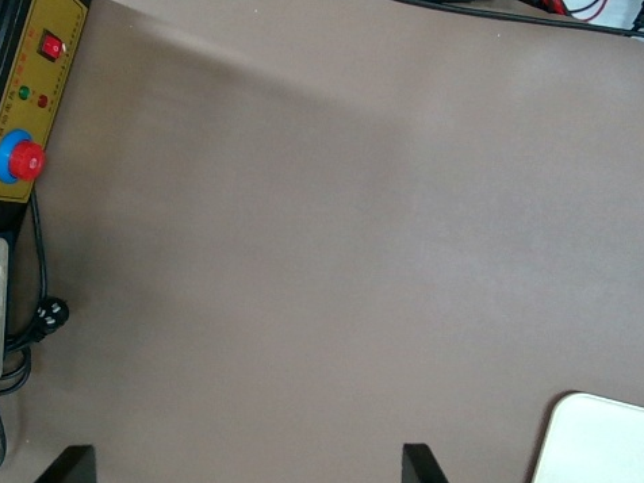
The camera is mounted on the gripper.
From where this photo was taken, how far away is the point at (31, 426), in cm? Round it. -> 57 cm
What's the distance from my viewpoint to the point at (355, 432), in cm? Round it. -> 59 cm
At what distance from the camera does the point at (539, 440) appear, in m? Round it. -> 0.60 m
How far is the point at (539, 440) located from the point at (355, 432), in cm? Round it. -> 21 cm
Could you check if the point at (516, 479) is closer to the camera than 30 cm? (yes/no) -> No
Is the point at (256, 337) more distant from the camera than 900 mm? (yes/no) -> No
